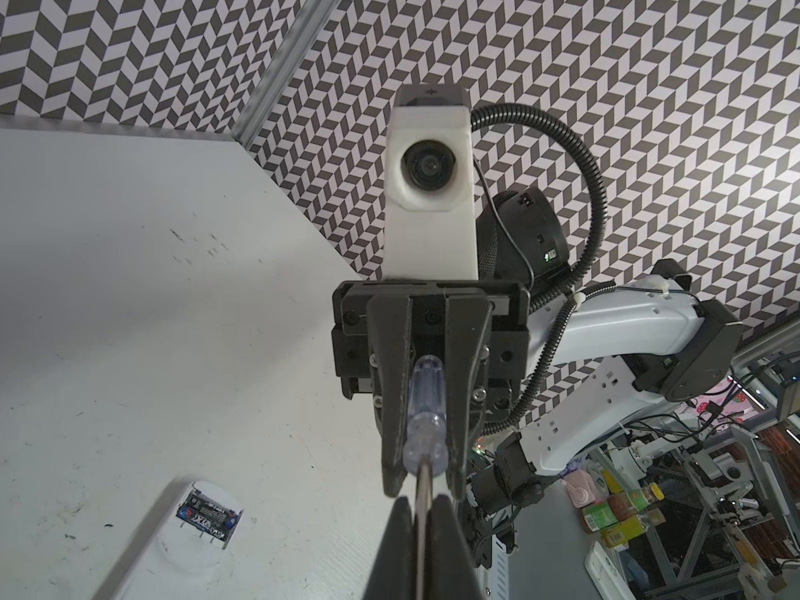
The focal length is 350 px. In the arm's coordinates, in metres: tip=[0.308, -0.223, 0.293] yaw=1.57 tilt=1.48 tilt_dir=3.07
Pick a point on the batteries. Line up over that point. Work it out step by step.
Batteries: at (209, 515)
Going straight down, the gripper lands: below the image
Gap right in the image ≈ 0.013 m
Gap up in the image ≈ 0.114 m
Image right, in the arm's axes = (cos(yaw), sin(yaw)) = (cos(1.57), sin(1.57)) = (0.001, 1.000)
Image up, in the arm's axes = (-sin(yaw), cos(yaw)) = (-1.000, 0.001)
Move = gap right × image right + gap up × image up = 0.013 × (0.001, 1.000) + 0.114 × (-1.000, 0.001) = (-0.114, 0.013) m
Target = tip + move = (0.308, -0.223) + (-0.114, 0.013) = (0.194, -0.210) m
Distance to move = √((-0.114)² + 0.013²) = 0.115 m
Lined up before moving (within 0.02 m)? 0.115 ≥ 0.02, so no
